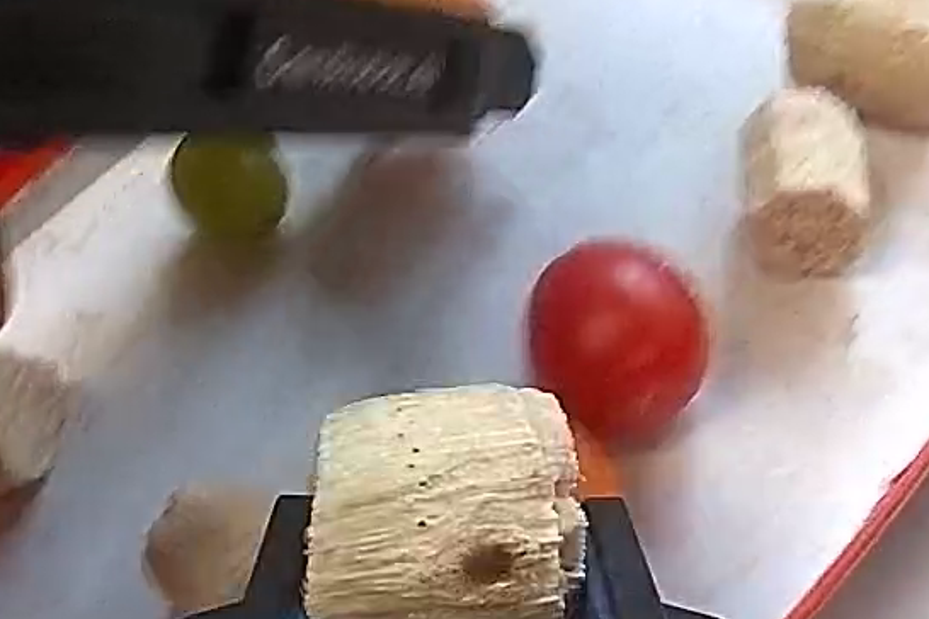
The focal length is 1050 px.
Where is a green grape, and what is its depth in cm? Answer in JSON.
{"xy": [230, 186], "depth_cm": 21.8}
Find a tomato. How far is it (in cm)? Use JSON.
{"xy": [616, 342], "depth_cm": 16.3}
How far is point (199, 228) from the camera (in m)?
0.224
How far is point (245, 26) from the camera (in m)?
0.108
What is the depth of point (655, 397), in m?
0.163
